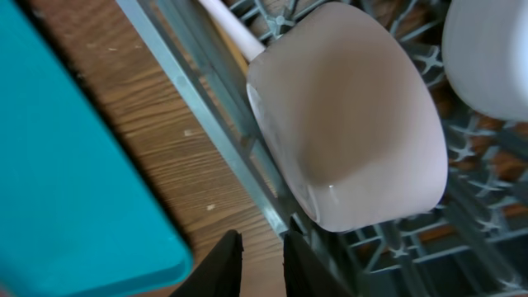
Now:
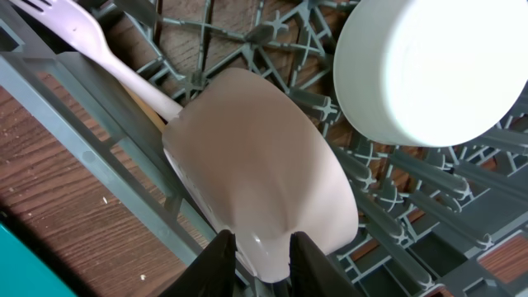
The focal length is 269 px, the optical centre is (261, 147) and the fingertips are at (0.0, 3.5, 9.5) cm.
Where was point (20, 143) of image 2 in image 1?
[129, 71]
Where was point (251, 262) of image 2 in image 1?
[318, 207]
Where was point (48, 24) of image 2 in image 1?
out of view
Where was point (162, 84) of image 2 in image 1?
[250, 25]
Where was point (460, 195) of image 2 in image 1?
out of view
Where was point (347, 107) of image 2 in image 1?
[455, 68]
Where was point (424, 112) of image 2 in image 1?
out of view
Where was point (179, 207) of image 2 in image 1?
[252, 147]
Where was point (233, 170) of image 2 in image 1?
[309, 117]
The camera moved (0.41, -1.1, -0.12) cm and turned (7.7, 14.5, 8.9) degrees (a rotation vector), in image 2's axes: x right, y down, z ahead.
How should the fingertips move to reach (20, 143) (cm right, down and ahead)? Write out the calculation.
Match in image 1: (129, 71)
Lens distortion: small
With the camera's turn undone = (129, 71) rotated by (-7.7, -14.5, -8.9) degrees = (26, 129)
Disparity in y = 129 − 143 = -14 px
Pixels from centre = 129 − 147 = -18 px
Depth = (focal length × move down − pixels from centre × move ahead) / disparity = (269 × (-1.1) − (-18) × (-0.12)) / (-14) = (-295.9 − 2.16) / (-14) = -298.06 / (-14) = 21.3 cm
Right of the camera ≈ -19.4 cm
Down from the camera ≈ -0.3 cm
From the fingertips = (right, down, depth) − fingertips = (-19.4, -0.3, 21.3) − (0.0, 3.5, 9.5) = (-19.4, -3.8, 11.8) cm
Is that point where the fingertips would close? no
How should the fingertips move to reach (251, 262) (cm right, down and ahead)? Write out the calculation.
Match in image 1: (318, 207)
Lens distortion: small
With the camera's turn undone = (318, 207) rotated by (-7.7, -14.5, -8.9) degrees = (262, 240)
Disparity in y = 240 − 262 = -22 px
Pixels from centre = 240 − 147 = 93 px
Depth = (focal length × move down − pixels from centre × move ahead) / disparity = (269 × (-1.1) − 93 × (-0.12)) / (-22) = (-295.9 − (-11.16)) / (-22) = -284.74 / (-22) = 12.9 cm
Right of the camera = (x − centre x) × depth / focal length = (251 − 261) × 12.9 / 269 = -0.5 cm
Down from the camera = (y − centre y) × depth / focal length = (262 − 147) × 12.9 / 269 = 5.5 cm
From the fingertips = (right, down, depth) − fingertips = (-0.5, 5.5, 12.9) − (0.0, 3.5, 9.5) = (-0.5, 2.0, 3.4) cm
Is that point where the fingertips would close? no
